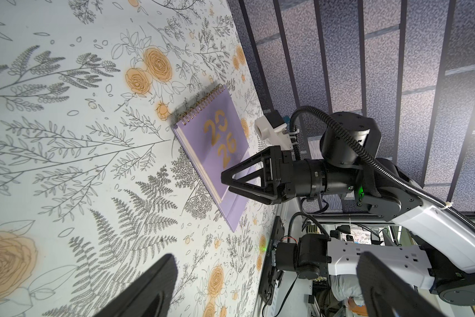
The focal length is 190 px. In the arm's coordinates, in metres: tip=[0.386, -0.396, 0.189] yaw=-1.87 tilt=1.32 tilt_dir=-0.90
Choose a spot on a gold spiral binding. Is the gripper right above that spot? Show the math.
Gold spiral binding: at (204, 102)
Going straight down, the gripper lands at: (86, 257)
Offset right in the picture ≈ 0.074 m
Offset up in the picture ≈ 0.204 m
Picture right, in the arm's axes = (cos(yaw), sin(yaw)) = (cos(-1.87), sin(-1.87)) = (-0.295, -0.956)
Picture up, in the arm's axes = (-sin(yaw), cos(yaw)) = (0.956, -0.295)
Move = offset right * picture right + offset up * picture up = 0.074 * (-0.295, -0.956) + 0.204 * (0.956, -0.295) = (0.173, -0.131) m
Goal = tip + move = (0.386, -0.396) + (0.173, -0.131) = (0.559, -0.527) m
Length of the move = sqrt(0.173^2 + (-0.131)^2) = 0.217 m
Lined up (within 0.02 m)? 0.217 >= 0.02, so no
